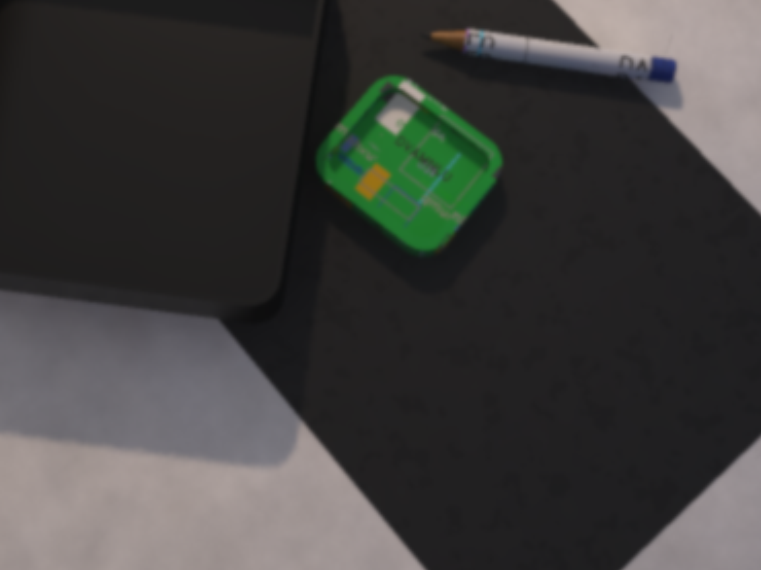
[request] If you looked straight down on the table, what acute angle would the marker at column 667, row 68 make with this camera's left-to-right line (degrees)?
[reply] 8
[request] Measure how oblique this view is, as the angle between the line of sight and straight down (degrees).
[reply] 13
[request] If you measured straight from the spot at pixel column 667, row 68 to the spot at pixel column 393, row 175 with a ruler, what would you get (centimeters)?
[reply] 17
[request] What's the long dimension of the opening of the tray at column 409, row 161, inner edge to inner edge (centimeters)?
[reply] 7
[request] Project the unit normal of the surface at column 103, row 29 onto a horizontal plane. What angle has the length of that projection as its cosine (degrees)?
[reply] 90
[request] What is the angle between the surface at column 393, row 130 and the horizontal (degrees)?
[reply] 0
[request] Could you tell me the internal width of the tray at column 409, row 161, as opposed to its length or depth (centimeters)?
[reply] 6
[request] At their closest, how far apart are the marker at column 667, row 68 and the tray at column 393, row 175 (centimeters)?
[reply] 3
